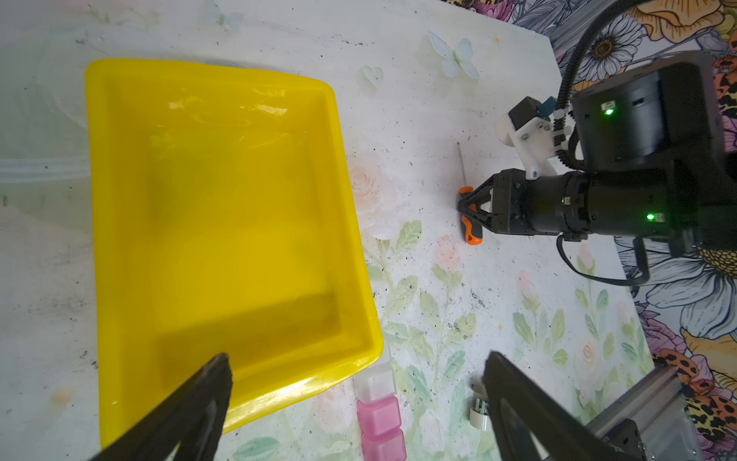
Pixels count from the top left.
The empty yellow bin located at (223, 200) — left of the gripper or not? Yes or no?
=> Yes.
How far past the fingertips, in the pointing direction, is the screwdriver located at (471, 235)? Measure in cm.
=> 25.2
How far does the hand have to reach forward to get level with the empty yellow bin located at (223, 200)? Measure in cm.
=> 17.8
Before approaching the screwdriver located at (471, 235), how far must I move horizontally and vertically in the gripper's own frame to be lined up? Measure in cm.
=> 15.9 to the right and 8.9 down
